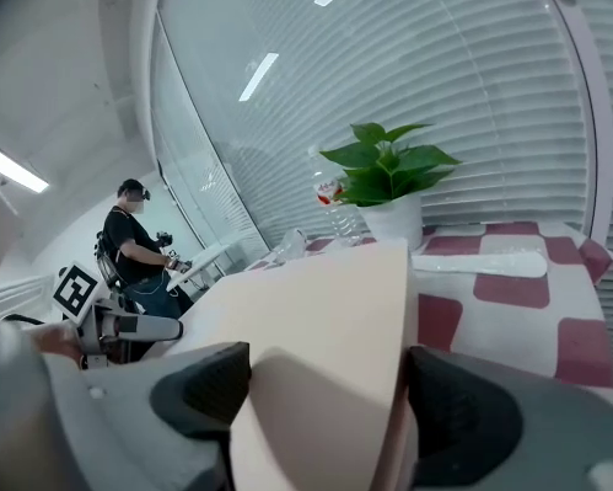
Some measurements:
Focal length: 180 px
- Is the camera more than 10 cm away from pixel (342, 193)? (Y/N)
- Y
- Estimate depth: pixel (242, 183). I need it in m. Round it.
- 0.80 m
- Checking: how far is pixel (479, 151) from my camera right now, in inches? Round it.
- 8 in
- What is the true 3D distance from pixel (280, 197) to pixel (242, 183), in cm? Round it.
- 26 cm
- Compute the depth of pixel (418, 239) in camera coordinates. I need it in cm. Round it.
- 27 cm
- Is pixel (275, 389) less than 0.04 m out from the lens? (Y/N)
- N
